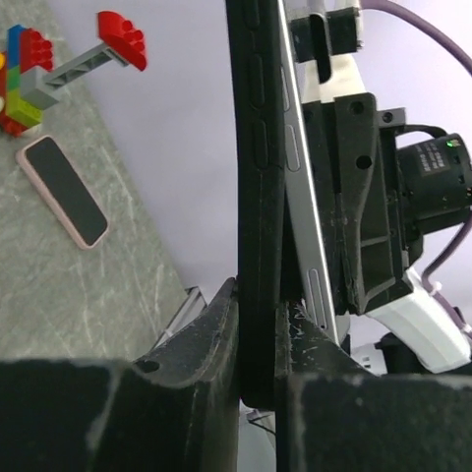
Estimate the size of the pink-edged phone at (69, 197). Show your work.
Real size ≈ 15.1 cm
Edge pixels: (30, 144), (100, 240)
Size in the image = √((100 − 30)² + (240 − 144)²) = 119 px
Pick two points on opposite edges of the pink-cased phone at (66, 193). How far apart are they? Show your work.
Real size ≈ 15.3 cm
Edge pixels: (30, 143), (101, 240)
Size in the image = √((101 − 30)² + (240 − 143)²) = 120 px
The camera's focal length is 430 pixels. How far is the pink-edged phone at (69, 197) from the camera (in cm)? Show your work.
Depth = focal length × real size ÷ size in the image = 430 × 15.1 ÷ 119 = 54.6 cm
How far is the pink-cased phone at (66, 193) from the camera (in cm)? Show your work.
Depth = focal length × real size ÷ size in the image = 430 × 15.3 ÷ 120 = 54.8 cm
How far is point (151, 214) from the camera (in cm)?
80.2
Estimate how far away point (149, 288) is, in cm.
69.8
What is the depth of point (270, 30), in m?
0.101
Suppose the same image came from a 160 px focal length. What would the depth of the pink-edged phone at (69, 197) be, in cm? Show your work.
Depth = focal length × real size ÷ size in the image = 160 × 15.1 ÷ 119 = 20.3 cm
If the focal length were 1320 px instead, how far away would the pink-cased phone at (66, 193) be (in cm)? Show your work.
Depth = focal length × real size ÷ size in the image = 1320 × 15.3 ÷ 120 = 168.3 cm
